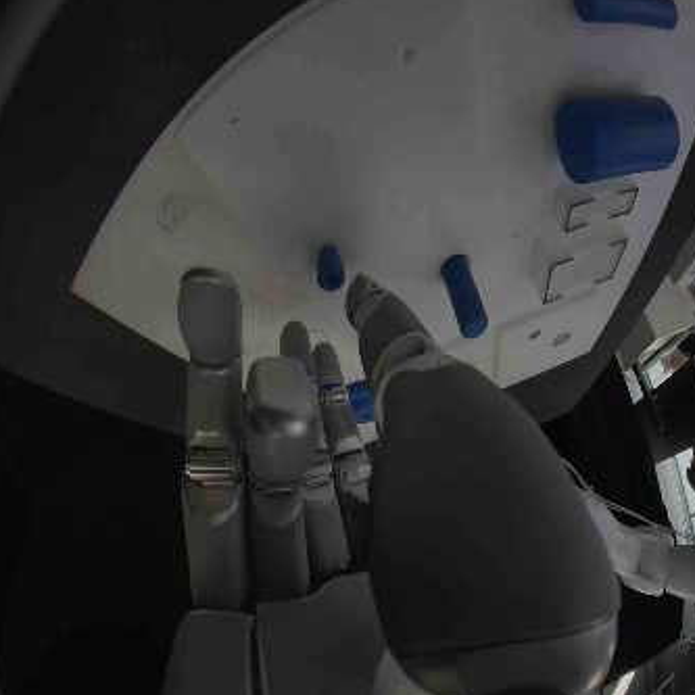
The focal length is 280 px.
Please report the distance between the lens and pixel [591, 126].
Answer: 3.0 inches
Please report the distance between the lens and pixel [554, 274].
Answer: 6.1 inches
Please report the distance between the lens and pixel [222, 241].
Answer: 5.3 inches
Please report the distance between the lens and pixel [547, 113].
Answer: 3.8 inches
Please report the distance between the lens and pixel [412, 253].
Answer: 5.7 inches
Please report the distance between the lens and pixel [424, 295].
Answer: 6.7 inches
What is the depth value of pixel [577, 389]?
Answer: 17.7 inches
Measure pixel [424, 295] to pixel [591, 126], straight line.
Answer: 4.7 inches
